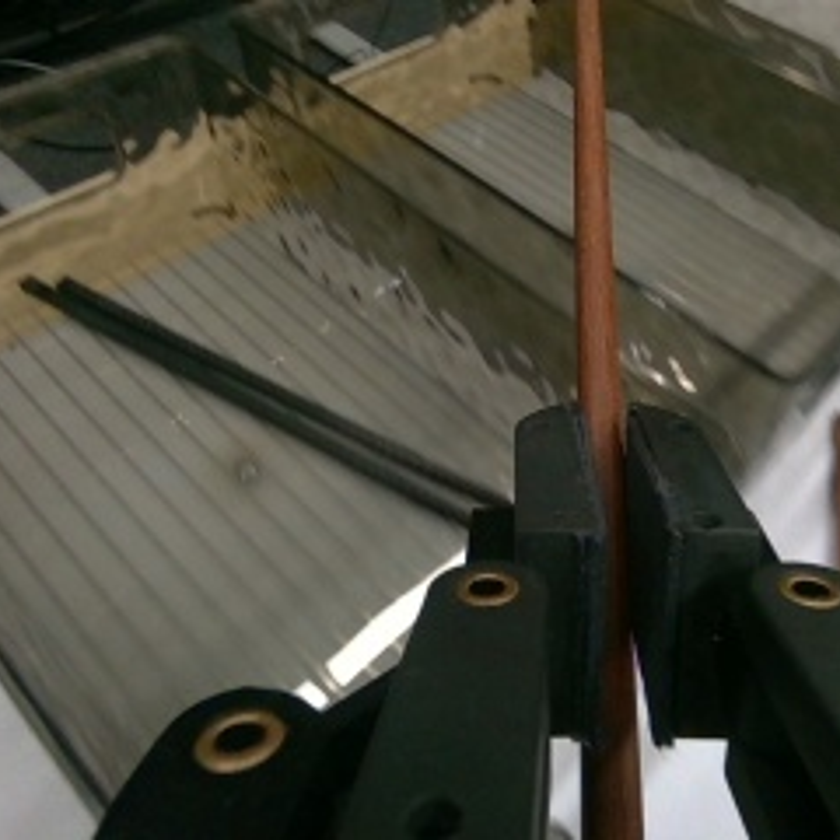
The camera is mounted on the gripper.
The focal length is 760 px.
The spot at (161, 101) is 52 mm above the tabletop.
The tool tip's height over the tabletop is 136 mm.
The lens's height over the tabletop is 232 mm.
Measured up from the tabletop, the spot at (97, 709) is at 0 mm.
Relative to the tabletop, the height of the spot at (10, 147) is 57 mm.
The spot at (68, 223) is 20 mm above the tabletop.
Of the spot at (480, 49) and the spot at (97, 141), the spot at (480, 49) is lower.
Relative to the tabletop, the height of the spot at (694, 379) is 56 mm.
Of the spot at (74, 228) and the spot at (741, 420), the spot at (74, 228) is lower.
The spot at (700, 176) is 0 mm above the tabletop.
